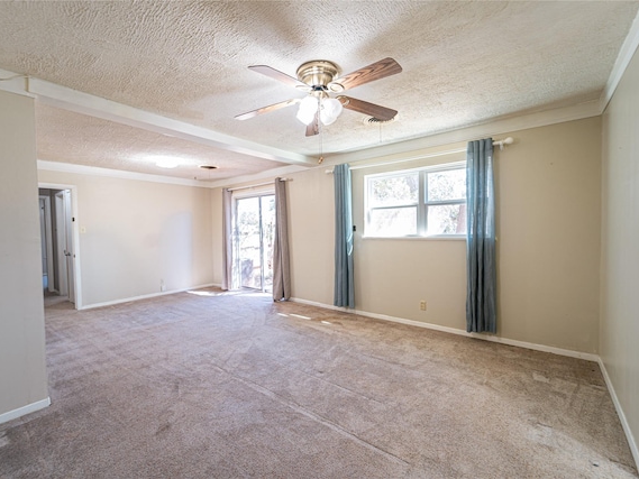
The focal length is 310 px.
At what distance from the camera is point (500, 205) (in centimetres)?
346

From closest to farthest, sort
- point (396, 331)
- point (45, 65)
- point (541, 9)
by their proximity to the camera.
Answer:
1. point (541, 9)
2. point (45, 65)
3. point (396, 331)

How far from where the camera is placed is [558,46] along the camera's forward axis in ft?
6.47

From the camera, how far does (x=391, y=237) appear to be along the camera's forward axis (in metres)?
4.27

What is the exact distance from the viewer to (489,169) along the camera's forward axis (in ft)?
11.2

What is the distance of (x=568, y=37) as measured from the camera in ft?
6.16

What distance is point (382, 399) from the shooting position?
2.36 m

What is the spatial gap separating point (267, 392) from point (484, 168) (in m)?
3.10

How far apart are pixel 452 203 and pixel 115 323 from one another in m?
4.70

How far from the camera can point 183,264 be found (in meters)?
6.58

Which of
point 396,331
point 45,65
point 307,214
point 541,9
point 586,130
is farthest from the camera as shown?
point 307,214

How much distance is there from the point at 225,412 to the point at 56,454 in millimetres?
949

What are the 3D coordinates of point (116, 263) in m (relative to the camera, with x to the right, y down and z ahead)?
(-3.62, 0.42, 5.48)

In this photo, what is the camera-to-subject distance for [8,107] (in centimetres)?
206

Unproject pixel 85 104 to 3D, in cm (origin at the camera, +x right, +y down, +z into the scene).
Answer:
(-185, -107, 243)

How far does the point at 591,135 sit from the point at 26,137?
4.62 metres

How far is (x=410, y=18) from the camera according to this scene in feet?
5.45

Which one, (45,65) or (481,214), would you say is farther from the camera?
(481,214)

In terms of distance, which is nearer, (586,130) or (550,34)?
(550,34)

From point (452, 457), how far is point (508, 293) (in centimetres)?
219

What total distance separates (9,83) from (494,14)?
302 cm

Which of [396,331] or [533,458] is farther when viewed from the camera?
[396,331]

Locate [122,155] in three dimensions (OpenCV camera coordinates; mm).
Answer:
(-2758, -1180, 4323)
